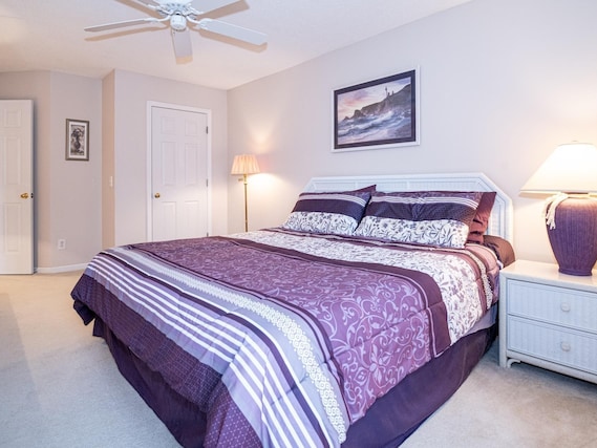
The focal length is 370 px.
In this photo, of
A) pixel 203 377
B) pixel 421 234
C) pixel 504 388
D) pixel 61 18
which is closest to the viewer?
pixel 203 377

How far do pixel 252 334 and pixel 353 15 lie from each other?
278cm

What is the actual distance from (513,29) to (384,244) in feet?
5.73

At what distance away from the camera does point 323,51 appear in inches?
147

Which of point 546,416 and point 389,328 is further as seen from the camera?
point 546,416

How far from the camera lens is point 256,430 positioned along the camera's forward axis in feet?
3.26

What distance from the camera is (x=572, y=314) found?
1952 millimetres

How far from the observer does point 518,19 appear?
2545 mm

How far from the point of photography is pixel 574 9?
2325mm

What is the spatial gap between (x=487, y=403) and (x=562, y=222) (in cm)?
107

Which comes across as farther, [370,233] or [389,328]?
[370,233]

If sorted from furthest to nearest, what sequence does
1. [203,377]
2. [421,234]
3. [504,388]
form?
[421,234] > [504,388] > [203,377]

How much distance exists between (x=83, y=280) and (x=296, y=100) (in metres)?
2.82

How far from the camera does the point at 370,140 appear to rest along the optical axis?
342cm

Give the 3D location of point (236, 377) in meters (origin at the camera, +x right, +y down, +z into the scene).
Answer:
(-0.18, 0.44, 1.05)

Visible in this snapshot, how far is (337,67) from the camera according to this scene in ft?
12.1

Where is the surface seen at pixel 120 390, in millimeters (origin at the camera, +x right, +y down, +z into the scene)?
(-938, 878, 1937)

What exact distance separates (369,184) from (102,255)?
226cm

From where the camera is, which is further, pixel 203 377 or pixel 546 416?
pixel 546 416

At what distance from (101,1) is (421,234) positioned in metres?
2.87

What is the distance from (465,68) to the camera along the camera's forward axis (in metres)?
2.82

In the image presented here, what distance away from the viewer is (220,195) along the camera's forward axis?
5.20 meters

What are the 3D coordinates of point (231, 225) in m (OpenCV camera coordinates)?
(-0.95, 0.02, 5.22)
